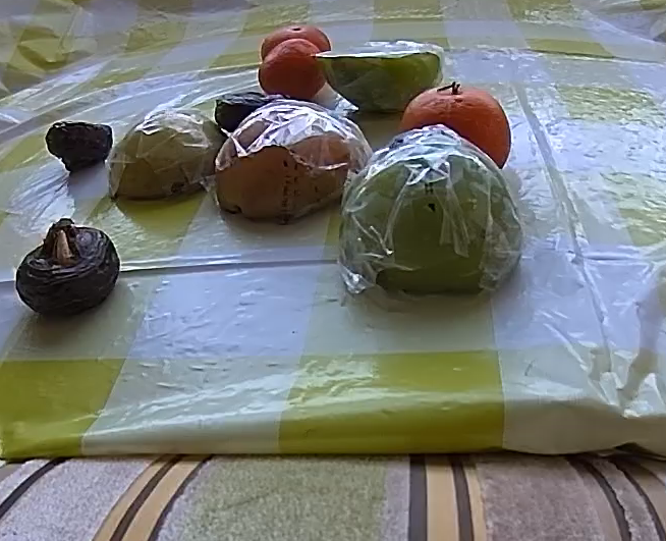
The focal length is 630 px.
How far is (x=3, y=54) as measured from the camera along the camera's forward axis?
527mm

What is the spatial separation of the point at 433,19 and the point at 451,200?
0.354 meters

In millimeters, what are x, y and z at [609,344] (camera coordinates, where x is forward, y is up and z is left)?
(169, -19, -80)

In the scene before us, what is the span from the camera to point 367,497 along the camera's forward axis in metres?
0.135

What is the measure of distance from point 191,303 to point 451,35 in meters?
0.331

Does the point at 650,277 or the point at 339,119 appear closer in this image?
the point at 650,277

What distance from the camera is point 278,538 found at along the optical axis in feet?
0.408

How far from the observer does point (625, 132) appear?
0.289m

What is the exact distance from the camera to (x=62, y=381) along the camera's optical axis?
0.188 metres

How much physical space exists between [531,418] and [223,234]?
0.141 metres

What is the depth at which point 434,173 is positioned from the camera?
191 mm

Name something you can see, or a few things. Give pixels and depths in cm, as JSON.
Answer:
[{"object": "dark wrinkled fruit", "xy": [66, 269], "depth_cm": 20.8}, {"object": "wrapped green fruit", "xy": [431, 213], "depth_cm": 18.9}]

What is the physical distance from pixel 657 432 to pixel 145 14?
584 millimetres

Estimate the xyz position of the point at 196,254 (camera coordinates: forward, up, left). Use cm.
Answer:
(23.6, 0.7, 5.2)

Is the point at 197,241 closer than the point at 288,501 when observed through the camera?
No

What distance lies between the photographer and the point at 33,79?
52.6 cm

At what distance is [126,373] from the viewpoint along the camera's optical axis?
0.187 meters

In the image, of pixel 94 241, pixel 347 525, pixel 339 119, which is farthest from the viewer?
pixel 339 119
